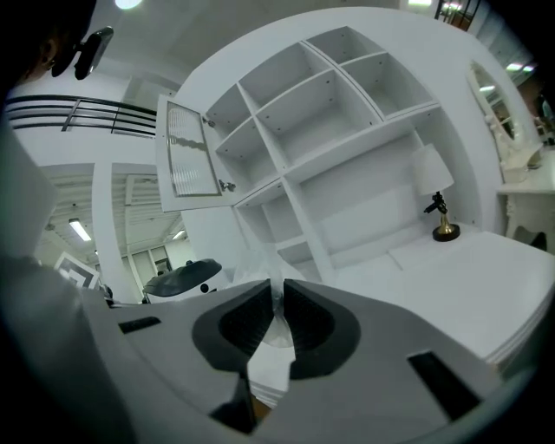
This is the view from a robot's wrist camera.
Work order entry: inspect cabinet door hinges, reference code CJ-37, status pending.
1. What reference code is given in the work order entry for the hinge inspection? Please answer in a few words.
Reference code CJ-37
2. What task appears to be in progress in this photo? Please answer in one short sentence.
A gripper appears to be working in front of a white shelving unit with an open door.
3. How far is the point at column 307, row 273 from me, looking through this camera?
73.5cm.
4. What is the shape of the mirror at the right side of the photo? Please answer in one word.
Oval
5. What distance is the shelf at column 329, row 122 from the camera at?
60.3cm.
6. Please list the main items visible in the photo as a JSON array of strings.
["gripper", "shelving unit", "cabinet door", "lamp", "desk surface", "mirror", "railing", "ceiling lights"]
